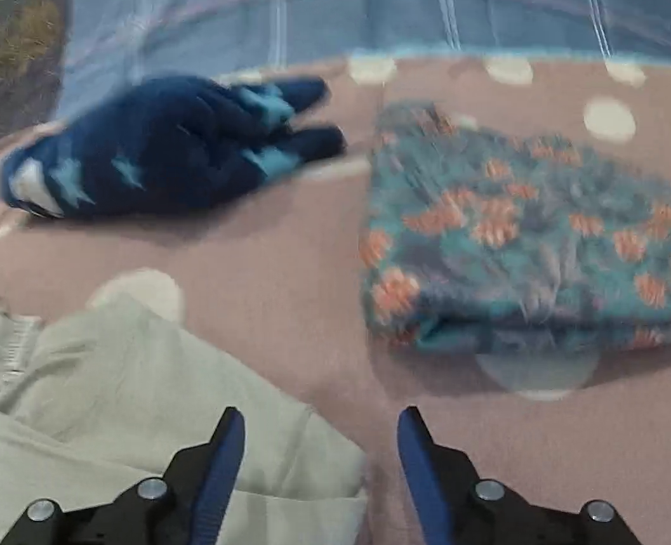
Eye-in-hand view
**Question:** Which has more distance from the camera: the spot at pixel (480,411) or the spot at pixel (344,111)?
**Answer:** The spot at pixel (344,111) is further away.

**Question:** Report the point-to-point distance between the spot at pixel (287,118) and the spot at pixel (480,411). Answer in millimeters.
**Answer:** 255 millimetres

**Question:** Who is nearer to the camera, the spot at pixel (287,118) or the spot at pixel (379,242)?
**Answer:** Closer: the spot at pixel (379,242)

**Question:** What distance is there between the spot at pixel (294,510) and the spot at pixel (344,111)? Answer in millimeters.
**Answer:** 401 millimetres

